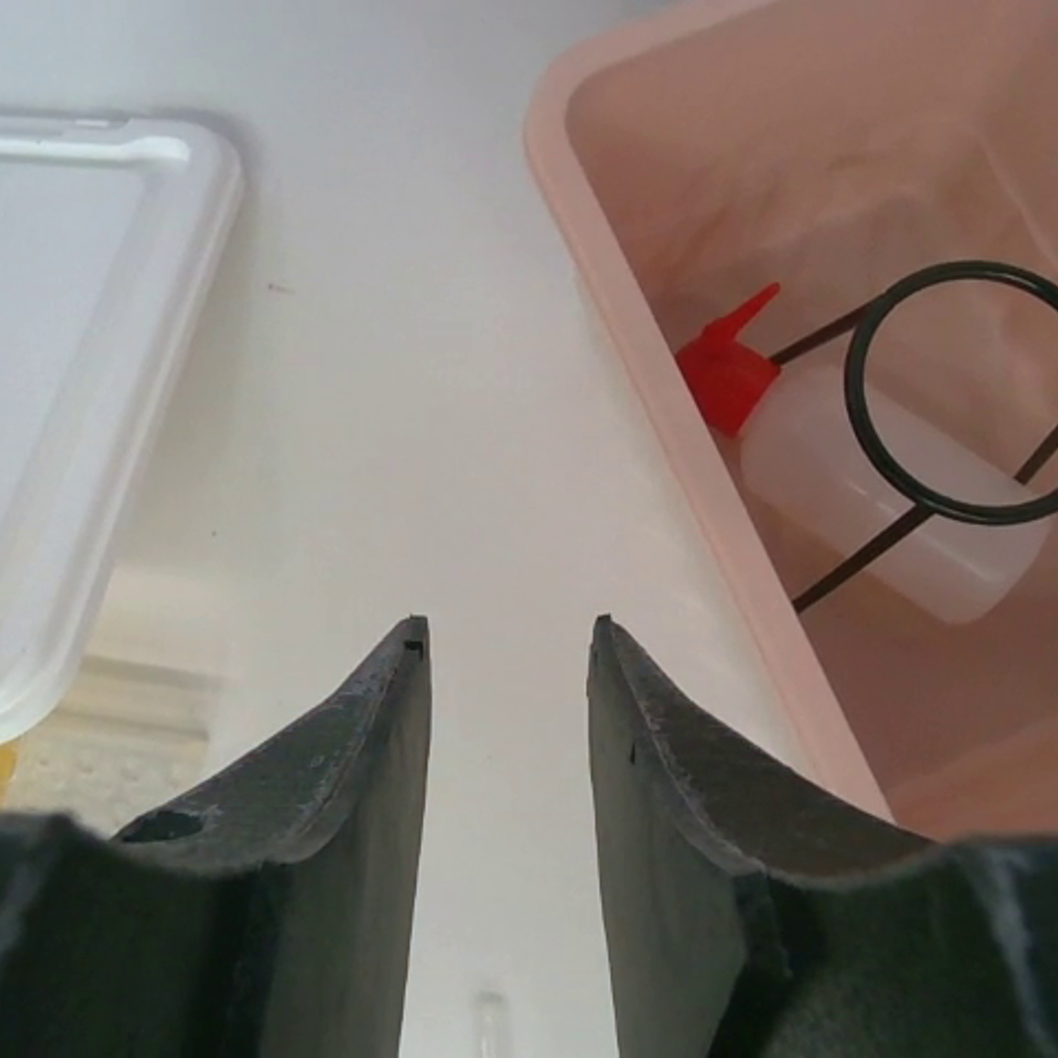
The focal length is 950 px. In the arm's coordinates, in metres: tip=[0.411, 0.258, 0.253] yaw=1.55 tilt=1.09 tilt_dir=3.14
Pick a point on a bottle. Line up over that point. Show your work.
Bottle: pixel (774, 406)
Going straight down, the gripper lands at: (529, 685)
Error right in the image ≈ 0.094 m
Error up in the image ≈ 0.104 m
Image right, in the arm's axes = (cos(yaw), sin(yaw)) = (cos(1.55), sin(1.55)) = (0.021, 1.000)
Image up, in the arm's axes = (-sin(yaw), cos(yaw)) = (-1.000, 0.021)
Move = error right × image right + error up × image up = 0.094 × (0.021, 1.000) + 0.104 × (-1.000, 0.021) = (-0.102, 0.096) m
New position = tip + move = (0.411, 0.258) + (-0.102, 0.096) = (0.309, 0.354) m
Length of the move = √((-0.102)² + 0.096²) = 0.140 m
Lined up already (within 0.02 m)? 0.140 ≥ 0.02, so no
